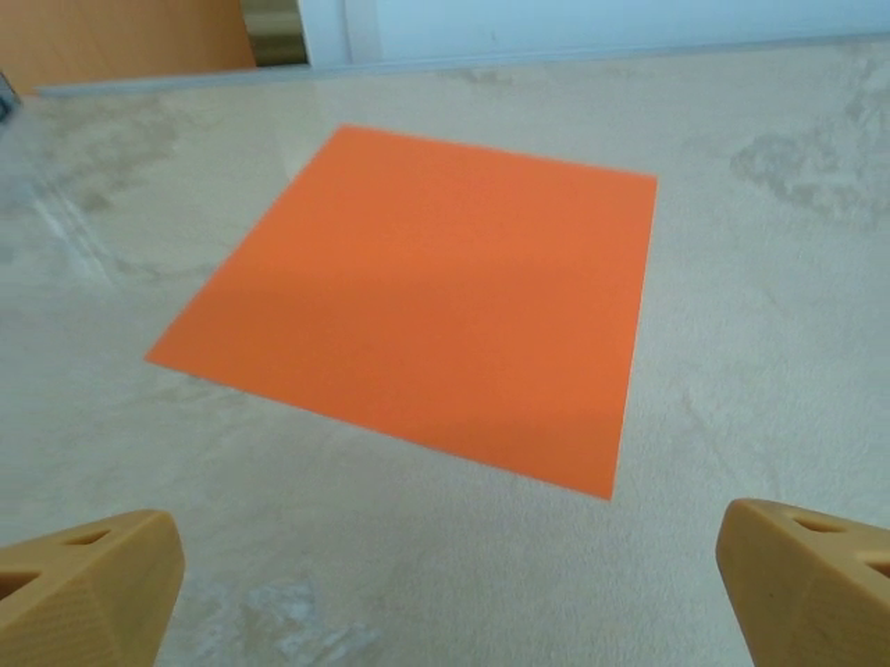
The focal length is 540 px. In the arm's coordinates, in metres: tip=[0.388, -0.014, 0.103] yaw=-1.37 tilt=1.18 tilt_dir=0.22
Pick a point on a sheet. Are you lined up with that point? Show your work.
Sheet: at (433, 292)
Where the gripper would land if lowered vertically: (450, 642)
Offset right in the picture ≈ -0.008 m
Offset up in the picture ≈ 0.142 m
Picture right, in the arm's axes = (cos(yaw), sin(yaw)) = (cos(-1.37), sin(-1.37)) = (0.199, -0.980)
Picture up, in the arm's axes = (-sin(yaw), cos(yaw)) = (0.980, 0.199)
Move = offset right × picture right + offset up × picture up = -0.008 × (0.199, -0.980) + 0.142 × (0.980, 0.199) = (0.138, 0.036) m
New position = tip + move = (0.388, -0.014) + (0.138, 0.036) = (0.526, 0.022) m
Length of the move = √(0.138² + 0.036²) = 0.143 m
Lined up (within 0.02 m)? 0.143 ≥ 0.02, so no
